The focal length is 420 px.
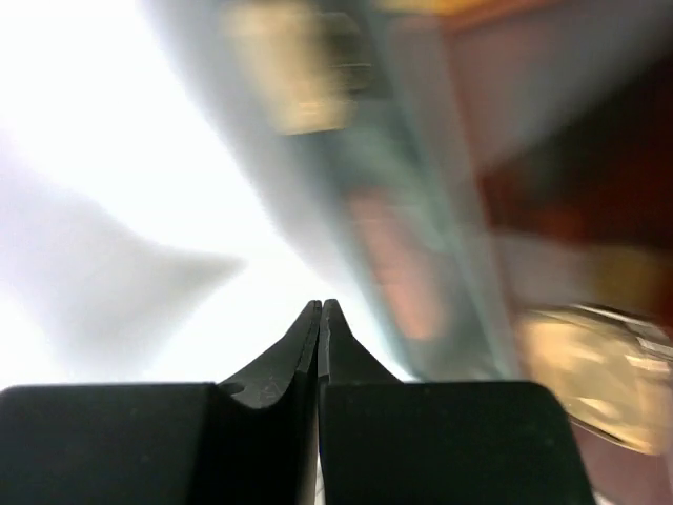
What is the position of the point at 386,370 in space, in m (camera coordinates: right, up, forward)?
(0.010, -0.024, 0.086)

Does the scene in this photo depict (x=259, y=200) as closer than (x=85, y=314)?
No

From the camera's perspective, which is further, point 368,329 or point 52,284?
point 368,329

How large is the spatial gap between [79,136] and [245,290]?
80 mm

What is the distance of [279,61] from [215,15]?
49 millimetres

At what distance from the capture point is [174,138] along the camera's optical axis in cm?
14.6

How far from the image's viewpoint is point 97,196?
0.138 metres

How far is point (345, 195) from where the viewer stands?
0.178 meters

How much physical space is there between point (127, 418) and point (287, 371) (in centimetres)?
5.3

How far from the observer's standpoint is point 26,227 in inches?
5.08

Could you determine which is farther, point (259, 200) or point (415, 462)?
point (259, 200)

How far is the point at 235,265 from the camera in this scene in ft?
0.551

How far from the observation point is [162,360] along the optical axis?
6.30 inches

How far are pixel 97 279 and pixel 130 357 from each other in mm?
32

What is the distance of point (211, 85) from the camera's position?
150mm

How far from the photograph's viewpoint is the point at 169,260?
0.154 m

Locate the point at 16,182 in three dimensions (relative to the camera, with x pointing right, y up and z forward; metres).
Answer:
(-0.098, 0.022, 0.125)
